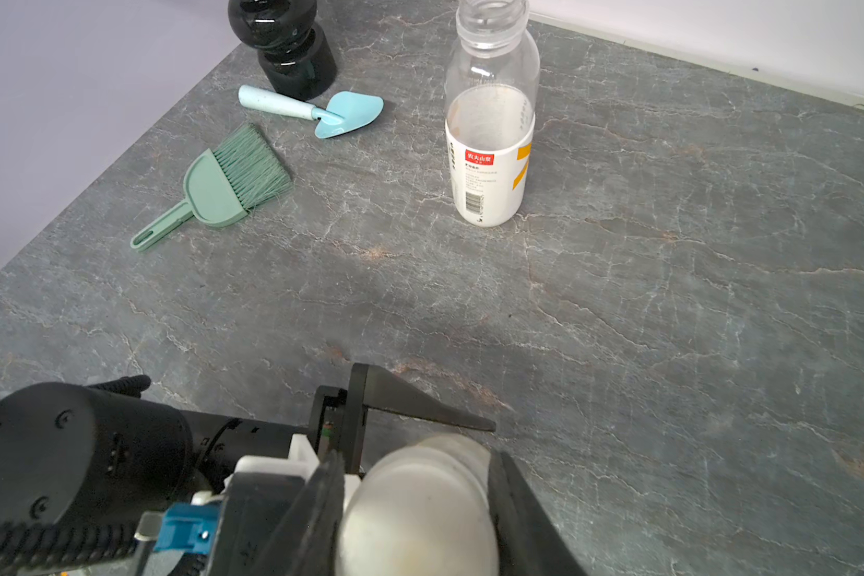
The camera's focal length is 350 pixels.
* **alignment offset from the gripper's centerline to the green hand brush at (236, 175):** 21 centimetres left / 0 centimetres up
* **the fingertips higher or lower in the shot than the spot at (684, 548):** higher
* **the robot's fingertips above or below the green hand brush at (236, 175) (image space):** below
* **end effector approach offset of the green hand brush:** 36 centimetres
